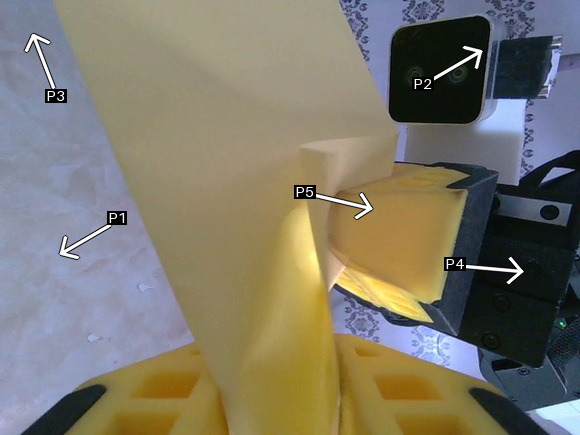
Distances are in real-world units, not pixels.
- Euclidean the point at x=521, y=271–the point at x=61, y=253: 23.8 centimeters.
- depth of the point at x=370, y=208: 9.7 centimeters.
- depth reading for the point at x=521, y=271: 13.2 centimeters.
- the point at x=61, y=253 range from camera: 21.3 centimeters.
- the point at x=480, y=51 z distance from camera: 13.7 centimeters.
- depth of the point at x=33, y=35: 20.0 centimeters.
